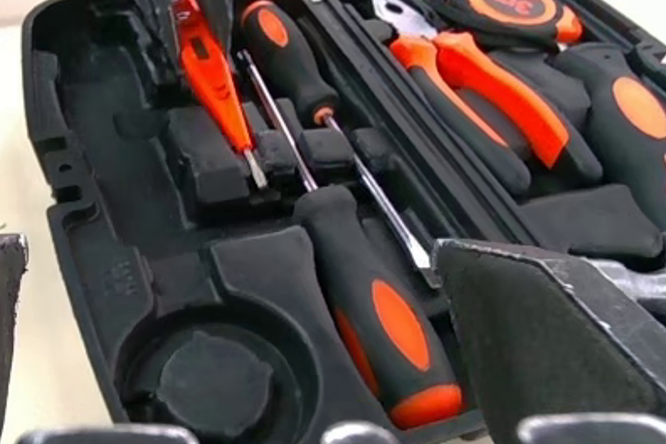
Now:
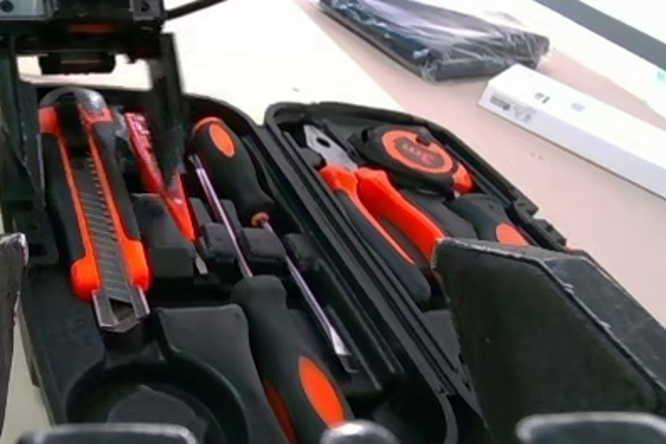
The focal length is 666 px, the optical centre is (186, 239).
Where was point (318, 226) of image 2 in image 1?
[390, 115]
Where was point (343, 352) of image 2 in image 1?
[426, 264]
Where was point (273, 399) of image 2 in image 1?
[347, 331]
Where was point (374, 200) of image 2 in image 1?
[458, 72]
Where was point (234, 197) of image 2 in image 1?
[292, 94]
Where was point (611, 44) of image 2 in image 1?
out of view
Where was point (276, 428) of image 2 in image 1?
[352, 367]
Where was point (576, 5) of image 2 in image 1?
out of view
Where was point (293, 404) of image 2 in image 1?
[370, 336]
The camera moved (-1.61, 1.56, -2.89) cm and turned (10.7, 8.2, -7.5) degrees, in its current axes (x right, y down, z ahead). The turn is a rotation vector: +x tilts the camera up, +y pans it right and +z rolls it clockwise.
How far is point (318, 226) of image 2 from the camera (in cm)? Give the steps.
Match in image 1: (390, 115)
Lens distortion: small
Without the rotation = (390, 115) rotated by (-10.7, -8.2, 7.5) degrees = (293, 263)
Shift in y = 263 - 226 = 37 px
Pixels from centre = 263 - 239 = 24 px
Depth = (focal length × move down - pixels from centre × move ahead) / shift = (666 × 1.56 - 24 × (-2.89)) / 37 = (1038.96 - (-69.36)) / 37 = 1108.32 / 37 = 30.0 cm
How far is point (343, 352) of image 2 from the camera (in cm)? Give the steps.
Match in image 1: (426, 264)
Lens distortion: small
Without the rotation = (426, 264) rotated by (-10.7, -8.2, 7.5) degrees = (315, 412)
Shift in y = 412 - 352 = 60 px
Pixels from centre = 412 - 239 = 173 px
Depth = (focal length × move down - pixels from centre × move ahead) / shift = (666 × 1.56 - 173 × (-2.89)) / 60 = (1038.96 - (-499.97)) / 60 = 1538.93 / 60 = 25.6 cm
